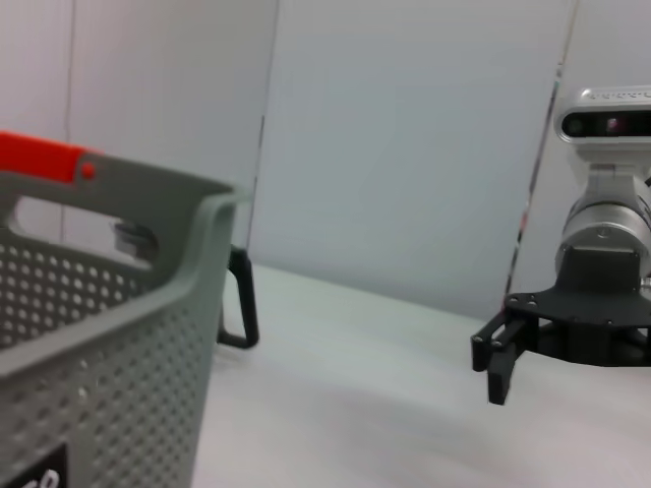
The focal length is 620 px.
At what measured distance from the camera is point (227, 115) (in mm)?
830

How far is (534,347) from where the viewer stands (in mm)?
420

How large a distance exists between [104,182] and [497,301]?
0.65 m

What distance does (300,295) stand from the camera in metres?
0.81

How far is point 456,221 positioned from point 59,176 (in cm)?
60.5

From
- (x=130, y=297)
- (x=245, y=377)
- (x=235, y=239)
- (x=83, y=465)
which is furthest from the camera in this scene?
(x=235, y=239)

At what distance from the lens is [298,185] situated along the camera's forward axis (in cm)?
92.7

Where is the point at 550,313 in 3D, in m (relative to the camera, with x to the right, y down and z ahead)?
(0.151, 0.042, 0.406)

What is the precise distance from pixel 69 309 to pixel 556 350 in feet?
1.05

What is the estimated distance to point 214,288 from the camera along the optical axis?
31.7 centimetres

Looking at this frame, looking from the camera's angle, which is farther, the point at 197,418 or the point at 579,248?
the point at 579,248

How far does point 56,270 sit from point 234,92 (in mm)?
487

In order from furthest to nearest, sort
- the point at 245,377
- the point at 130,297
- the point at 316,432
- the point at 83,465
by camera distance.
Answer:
the point at 245,377 > the point at 316,432 > the point at 130,297 > the point at 83,465

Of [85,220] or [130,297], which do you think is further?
[85,220]

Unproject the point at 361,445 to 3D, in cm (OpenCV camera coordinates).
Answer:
(3.2, 15.0, 47.2)

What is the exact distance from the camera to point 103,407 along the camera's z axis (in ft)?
0.78

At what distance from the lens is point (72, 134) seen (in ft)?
1.86

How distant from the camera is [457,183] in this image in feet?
2.86

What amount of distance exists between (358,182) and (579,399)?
42.4 centimetres

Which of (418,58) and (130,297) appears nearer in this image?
(130,297)

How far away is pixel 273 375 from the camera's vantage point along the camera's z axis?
0.56 metres

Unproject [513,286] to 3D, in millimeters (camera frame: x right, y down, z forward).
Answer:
(275, 54, 882)

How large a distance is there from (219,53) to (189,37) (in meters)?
0.07
